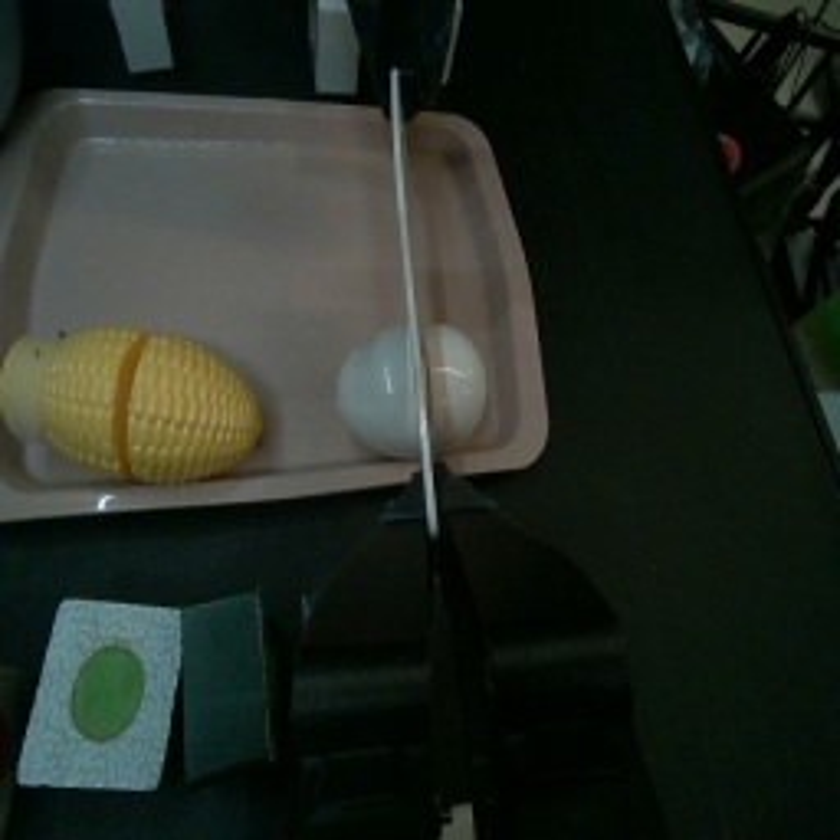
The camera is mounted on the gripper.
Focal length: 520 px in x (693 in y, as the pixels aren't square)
The yellow plastic corn cob at [136, 405] and the shallow pink plastic tray at [296, 149]: distance? No need to be exact. Spell it out. five inches
What's the range from the camera to the green disc? No need to be exact. Spell it out. five inches
From where this photo was taken, how far away is the yellow plastic corn cob? No need to be exact. Spell it out. five inches
